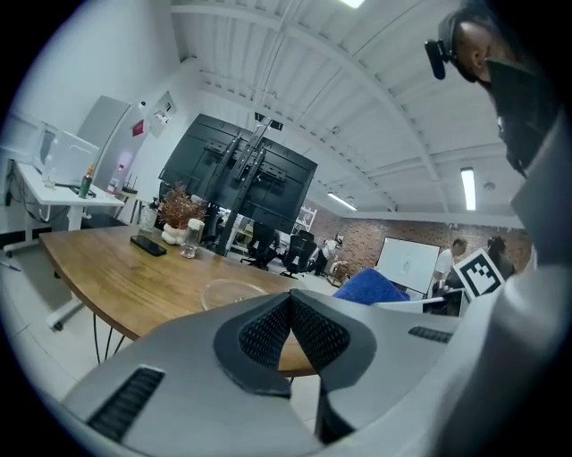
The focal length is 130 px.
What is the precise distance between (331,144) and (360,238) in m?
3.391

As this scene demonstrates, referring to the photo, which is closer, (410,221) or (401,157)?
(401,157)

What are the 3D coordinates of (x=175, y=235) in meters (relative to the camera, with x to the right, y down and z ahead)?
(-0.525, 0.037, 0.520)

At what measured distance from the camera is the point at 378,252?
371.9 cm

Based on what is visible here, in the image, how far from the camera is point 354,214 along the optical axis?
4.805 metres

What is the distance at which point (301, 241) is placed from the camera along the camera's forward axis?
8.659 feet

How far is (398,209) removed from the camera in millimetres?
3547

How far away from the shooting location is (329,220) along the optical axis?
4981mm

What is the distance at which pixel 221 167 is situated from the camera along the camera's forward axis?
81.6 cm

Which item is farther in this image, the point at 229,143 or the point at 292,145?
the point at 292,145

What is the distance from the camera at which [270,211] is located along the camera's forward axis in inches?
40.38

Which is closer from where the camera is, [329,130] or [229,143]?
[229,143]

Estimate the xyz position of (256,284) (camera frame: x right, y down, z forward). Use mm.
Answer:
(-143, 252, 560)

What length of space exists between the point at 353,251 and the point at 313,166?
13.856 ft

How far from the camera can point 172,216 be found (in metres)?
0.488

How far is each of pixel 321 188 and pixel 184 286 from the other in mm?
4573

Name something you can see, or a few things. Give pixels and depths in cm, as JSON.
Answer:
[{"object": "whiteboard", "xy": [407, 266], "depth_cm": 219.4}]

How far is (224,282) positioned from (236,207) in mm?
544
